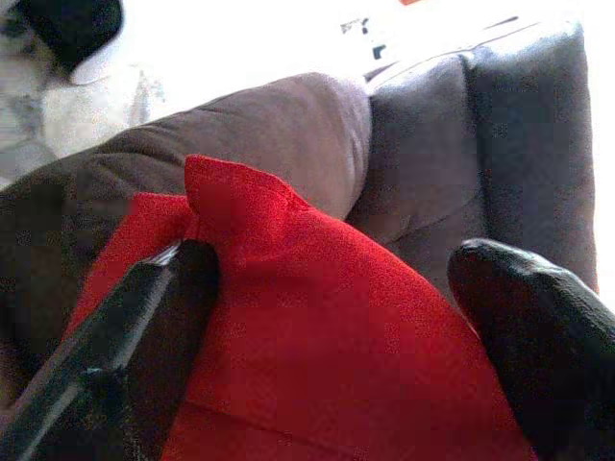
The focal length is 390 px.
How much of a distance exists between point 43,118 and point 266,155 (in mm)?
617

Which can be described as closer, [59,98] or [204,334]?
[204,334]

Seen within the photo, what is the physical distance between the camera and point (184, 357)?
0.257 ft

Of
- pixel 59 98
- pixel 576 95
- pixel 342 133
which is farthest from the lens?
pixel 59 98

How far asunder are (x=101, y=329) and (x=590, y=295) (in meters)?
0.081

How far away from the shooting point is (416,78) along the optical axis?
26.27 inches

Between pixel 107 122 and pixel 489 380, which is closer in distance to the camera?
pixel 489 380

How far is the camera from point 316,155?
16.69 inches

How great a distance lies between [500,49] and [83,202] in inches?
26.63

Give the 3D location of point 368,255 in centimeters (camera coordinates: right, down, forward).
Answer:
(1.4, 0.7, 9.7)

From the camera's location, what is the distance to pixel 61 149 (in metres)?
0.737

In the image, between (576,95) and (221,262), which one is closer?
(221,262)

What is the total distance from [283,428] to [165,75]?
3.399 ft

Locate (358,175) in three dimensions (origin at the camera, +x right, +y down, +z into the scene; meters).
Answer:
(0.078, -0.087, 0.624)

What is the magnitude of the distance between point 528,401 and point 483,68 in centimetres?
71.3

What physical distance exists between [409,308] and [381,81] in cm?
67.4

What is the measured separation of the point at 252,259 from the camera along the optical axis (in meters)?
0.096

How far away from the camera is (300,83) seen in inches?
19.23

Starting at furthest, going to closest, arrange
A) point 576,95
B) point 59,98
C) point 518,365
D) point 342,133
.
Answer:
point 59,98 > point 576,95 > point 342,133 > point 518,365

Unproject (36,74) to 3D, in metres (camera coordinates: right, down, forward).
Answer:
(-0.514, -0.292, 0.729)

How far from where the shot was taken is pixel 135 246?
10.6 centimetres

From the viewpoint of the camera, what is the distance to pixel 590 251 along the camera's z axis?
29.07 inches

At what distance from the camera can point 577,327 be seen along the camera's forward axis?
0.061m
